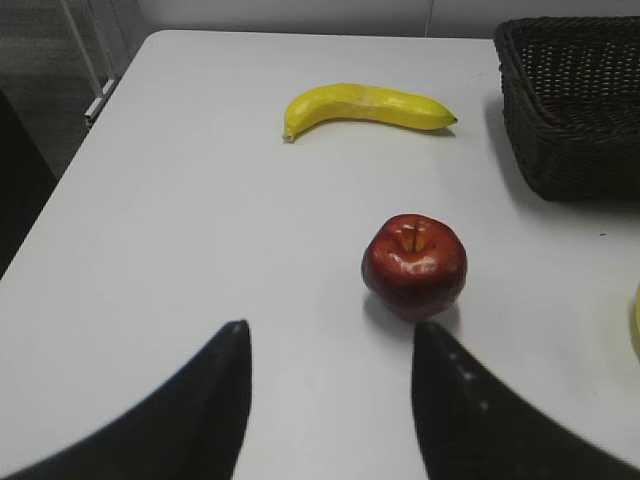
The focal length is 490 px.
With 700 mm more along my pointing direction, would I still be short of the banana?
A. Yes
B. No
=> B
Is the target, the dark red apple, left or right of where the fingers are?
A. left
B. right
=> B
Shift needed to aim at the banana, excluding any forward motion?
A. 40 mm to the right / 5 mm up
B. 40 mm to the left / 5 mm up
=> A
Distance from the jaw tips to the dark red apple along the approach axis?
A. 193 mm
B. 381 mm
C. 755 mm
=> A
